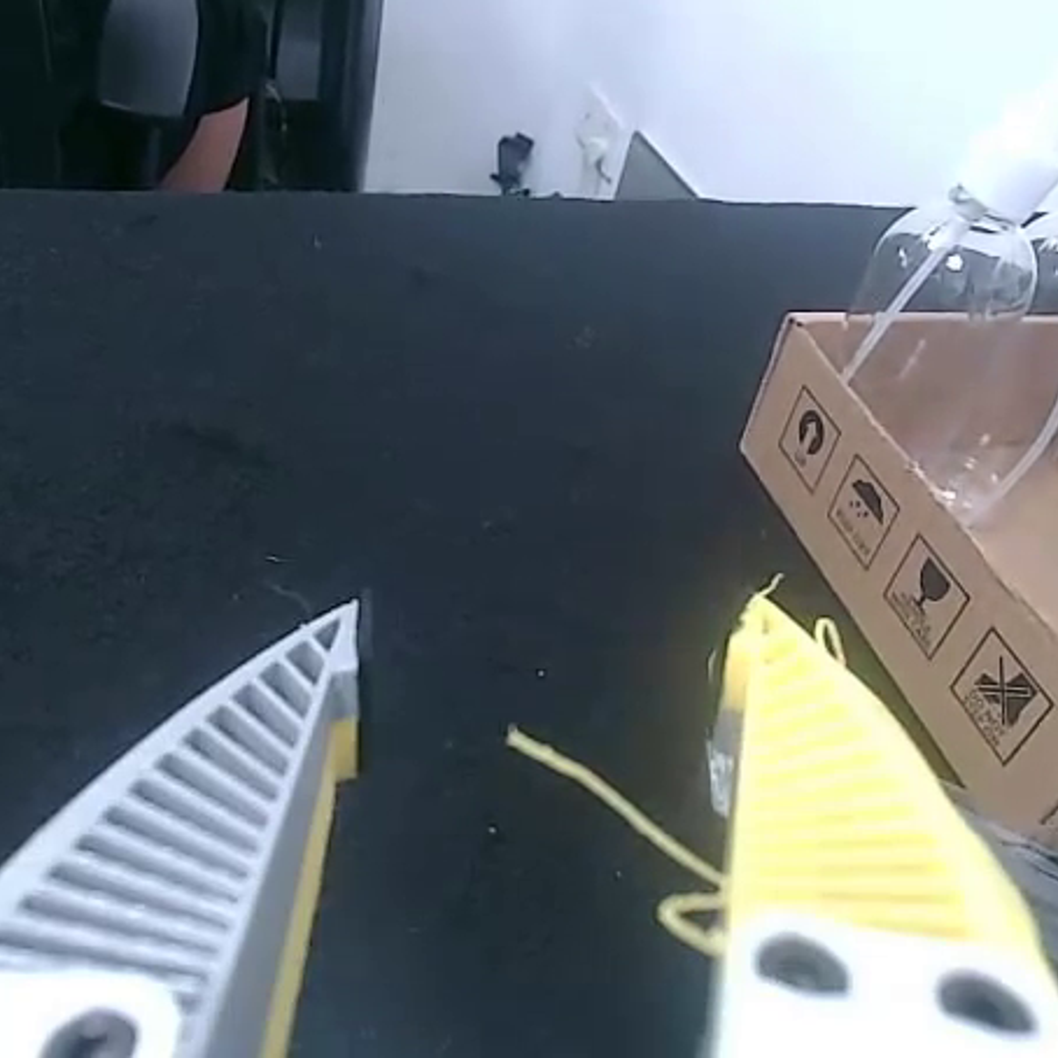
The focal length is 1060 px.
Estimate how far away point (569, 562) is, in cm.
31.3
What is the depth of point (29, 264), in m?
0.399
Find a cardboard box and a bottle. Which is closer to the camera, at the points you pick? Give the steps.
Cardboard box: pixel (1047, 637), depth: about 22.9 cm
Bottle: pixel (954, 255), depth: about 29.3 cm
Depths: 22.9 < 29.3
Answer: cardboard box
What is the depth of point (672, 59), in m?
1.320
